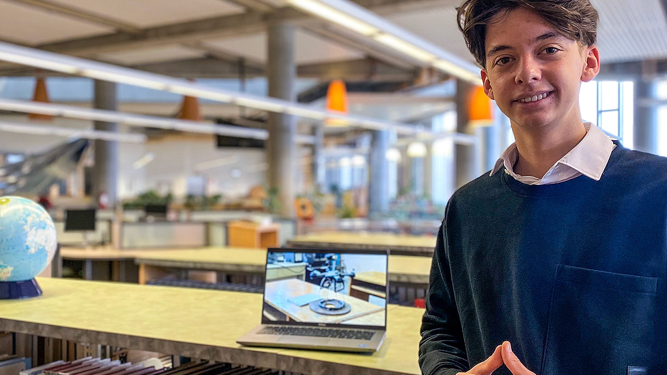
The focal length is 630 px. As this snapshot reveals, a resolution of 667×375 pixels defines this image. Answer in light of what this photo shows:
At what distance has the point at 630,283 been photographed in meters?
1.05

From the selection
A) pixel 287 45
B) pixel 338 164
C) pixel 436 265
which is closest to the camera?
pixel 436 265

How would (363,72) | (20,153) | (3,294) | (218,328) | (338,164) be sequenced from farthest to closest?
(338,164) → (20,153) → (363,72) → (3,294) → (218,328)

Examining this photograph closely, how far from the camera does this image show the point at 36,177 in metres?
9.14

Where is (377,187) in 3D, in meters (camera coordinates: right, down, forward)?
(1.46, 0.01, 20.81)

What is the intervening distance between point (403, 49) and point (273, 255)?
13.7ft

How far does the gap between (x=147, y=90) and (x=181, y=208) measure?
6.59 metres

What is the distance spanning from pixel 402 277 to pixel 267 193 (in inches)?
297

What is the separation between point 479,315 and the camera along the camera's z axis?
1228 mm

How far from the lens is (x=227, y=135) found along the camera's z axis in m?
16.2

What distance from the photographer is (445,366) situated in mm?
1269

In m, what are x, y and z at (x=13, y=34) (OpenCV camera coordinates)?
(-6.34, -3.03, 12.54)

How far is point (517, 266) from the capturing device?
1160 mm

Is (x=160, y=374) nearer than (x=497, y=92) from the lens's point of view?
No

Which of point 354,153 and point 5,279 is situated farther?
point 354,153

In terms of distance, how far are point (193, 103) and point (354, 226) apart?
384cm

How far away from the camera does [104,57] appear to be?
14.7 meters

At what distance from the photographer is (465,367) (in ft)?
4.25

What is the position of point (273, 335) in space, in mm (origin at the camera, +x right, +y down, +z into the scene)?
(-176, 436, 1865)

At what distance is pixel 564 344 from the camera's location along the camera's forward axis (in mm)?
1105

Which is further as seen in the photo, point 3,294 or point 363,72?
point 363,72

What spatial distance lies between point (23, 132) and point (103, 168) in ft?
15.0

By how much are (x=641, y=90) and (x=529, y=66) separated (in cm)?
1467
